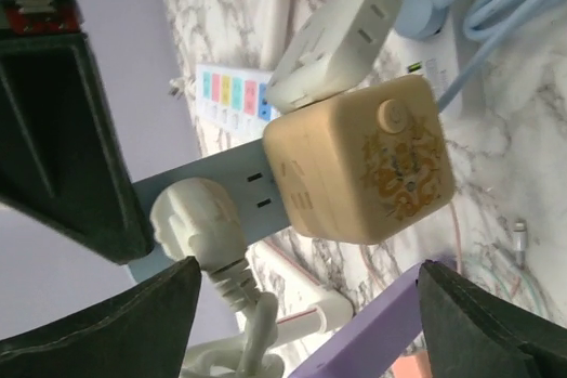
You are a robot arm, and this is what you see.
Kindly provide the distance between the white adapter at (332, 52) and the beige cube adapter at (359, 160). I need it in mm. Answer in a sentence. The estimated distance from the beige cube adapter at (359, 160) to the white adapter at (332, 52) is 42 millimetres.
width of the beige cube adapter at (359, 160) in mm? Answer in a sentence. In reality, the beige cube adapter at (359, 160) is 75 millimetres wide.
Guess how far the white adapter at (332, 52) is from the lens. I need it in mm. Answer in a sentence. Seen from the camera, the white adapter at (332, 52) lies at a depth of 156 millimetres.
